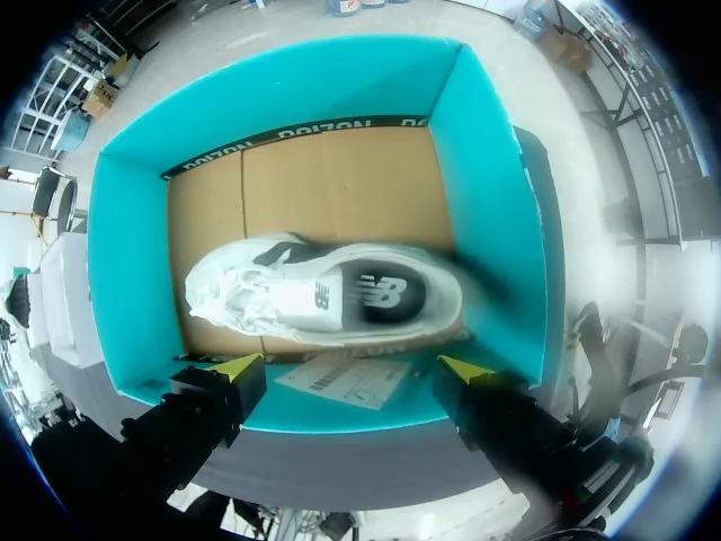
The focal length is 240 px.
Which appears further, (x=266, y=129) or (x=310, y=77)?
(x=266, y=129)

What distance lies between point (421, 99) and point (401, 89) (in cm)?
3.1

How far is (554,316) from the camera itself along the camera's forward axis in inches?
10.71

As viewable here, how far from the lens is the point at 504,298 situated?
17.4 cm

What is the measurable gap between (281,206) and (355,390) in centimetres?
21.8

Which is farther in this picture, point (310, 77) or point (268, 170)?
point (268, 170)

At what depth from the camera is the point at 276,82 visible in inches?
6.21

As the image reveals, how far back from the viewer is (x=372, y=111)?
0.748 ft

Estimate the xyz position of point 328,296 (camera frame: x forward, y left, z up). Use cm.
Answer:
(18.9, 2.0, -2.0)

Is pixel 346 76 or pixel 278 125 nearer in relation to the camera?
pixel 346 76

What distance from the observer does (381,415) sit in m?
0.137

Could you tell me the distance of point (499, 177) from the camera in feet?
0.491

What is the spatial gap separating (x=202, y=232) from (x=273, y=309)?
0.182 meters

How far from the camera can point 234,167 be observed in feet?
0.888

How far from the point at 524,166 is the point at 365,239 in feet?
0.610

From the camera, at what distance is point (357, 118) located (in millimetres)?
242

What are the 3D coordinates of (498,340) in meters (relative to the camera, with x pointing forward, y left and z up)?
(0.186, -0.136, -0.064)

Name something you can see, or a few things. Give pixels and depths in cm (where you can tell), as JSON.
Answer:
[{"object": "teal shoebox", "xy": [125, 259]}, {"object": "paper slip", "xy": [344, 387], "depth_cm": 18.1}]
